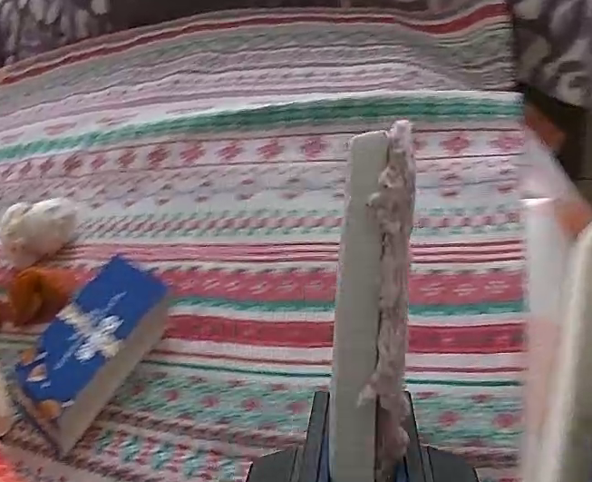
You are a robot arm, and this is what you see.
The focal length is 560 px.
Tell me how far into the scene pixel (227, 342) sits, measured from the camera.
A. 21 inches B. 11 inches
B. 11 inches
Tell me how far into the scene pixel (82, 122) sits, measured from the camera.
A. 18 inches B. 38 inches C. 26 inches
A. 18 inches
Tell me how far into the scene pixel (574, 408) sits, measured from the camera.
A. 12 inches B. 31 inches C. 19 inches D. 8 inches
D. 8 inches
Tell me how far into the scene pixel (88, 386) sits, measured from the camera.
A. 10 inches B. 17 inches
A. 10 inches
